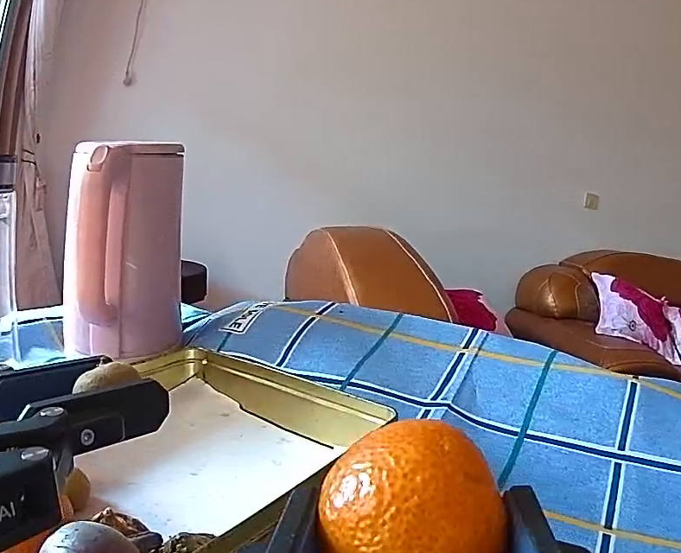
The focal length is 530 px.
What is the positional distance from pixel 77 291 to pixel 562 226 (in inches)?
108.17

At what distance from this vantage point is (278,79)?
247.8 centimetres

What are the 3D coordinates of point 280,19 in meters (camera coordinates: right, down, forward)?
(-0.327, -1.286, 2.419)

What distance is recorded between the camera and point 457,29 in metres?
2.53

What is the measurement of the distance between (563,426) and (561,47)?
9.308 ft

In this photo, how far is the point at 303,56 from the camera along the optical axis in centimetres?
246.9

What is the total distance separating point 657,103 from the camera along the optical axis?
2.70 meters

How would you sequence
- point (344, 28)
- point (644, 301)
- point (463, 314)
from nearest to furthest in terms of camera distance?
point (463, 314) < point (644, 301) < point (344, 28)

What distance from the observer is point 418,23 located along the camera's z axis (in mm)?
2499

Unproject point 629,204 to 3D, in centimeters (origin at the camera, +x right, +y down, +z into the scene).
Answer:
(166.5, -47.8, 277.2)

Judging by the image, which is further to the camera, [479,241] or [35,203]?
[479,241]

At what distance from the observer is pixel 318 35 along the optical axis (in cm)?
245.8

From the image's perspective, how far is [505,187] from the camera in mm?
2693

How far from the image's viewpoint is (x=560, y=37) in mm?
2585

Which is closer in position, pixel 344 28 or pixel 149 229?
pixel 149 229

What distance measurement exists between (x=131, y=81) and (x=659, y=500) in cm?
269.7

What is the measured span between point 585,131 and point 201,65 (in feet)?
6.75
